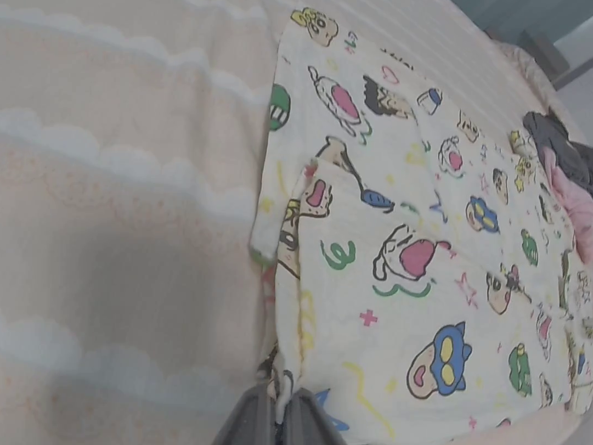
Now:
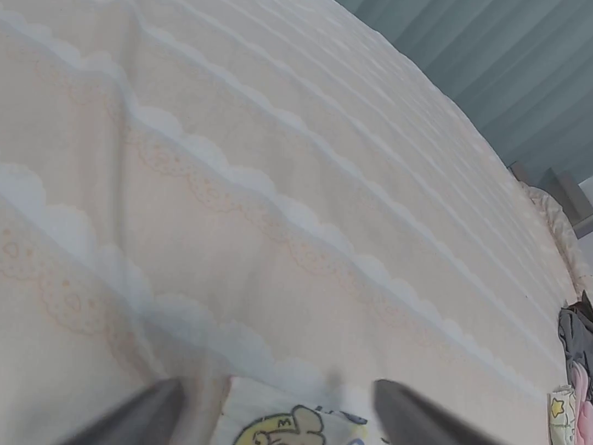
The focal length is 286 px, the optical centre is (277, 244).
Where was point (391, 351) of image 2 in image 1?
[366, 33]
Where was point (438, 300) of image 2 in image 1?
[393, 33]
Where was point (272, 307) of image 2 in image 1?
[306, 2]
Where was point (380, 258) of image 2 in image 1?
[352, 7]
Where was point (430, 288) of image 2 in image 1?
[387, 28]
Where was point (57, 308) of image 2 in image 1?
out of view
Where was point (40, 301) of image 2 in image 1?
out of view
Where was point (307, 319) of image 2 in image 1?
[321, 9]
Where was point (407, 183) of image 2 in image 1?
out of view
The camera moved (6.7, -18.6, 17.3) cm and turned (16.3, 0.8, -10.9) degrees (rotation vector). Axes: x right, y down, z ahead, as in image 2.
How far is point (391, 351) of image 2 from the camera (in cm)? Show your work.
Match in image 1: (366, 33)
Lens distortion: too large to triangulate
Estimated depth ≈ 14.4 cm
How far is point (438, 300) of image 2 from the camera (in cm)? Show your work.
Match in image 1: (393, 33)
Lens distortion: too large to triangulate
Estimated depth ≈ 19.1 cm
